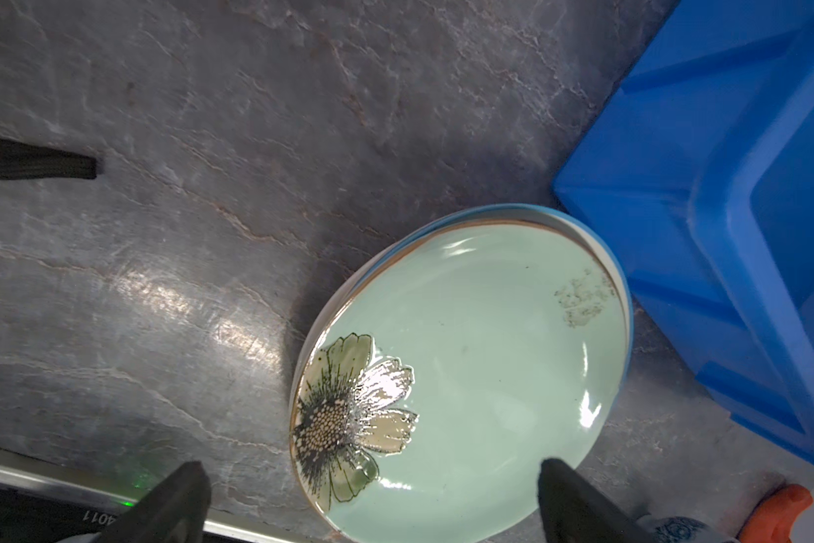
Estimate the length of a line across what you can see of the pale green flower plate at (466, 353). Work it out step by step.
Physical size ≈ 20.3 cm
Edges: (322, 514), (597, 238)
Size in pixels = √((597 - 322)² + (514 - 238)²) = 390 px
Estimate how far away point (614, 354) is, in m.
0.205
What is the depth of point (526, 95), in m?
0.189
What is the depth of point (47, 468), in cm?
17.4
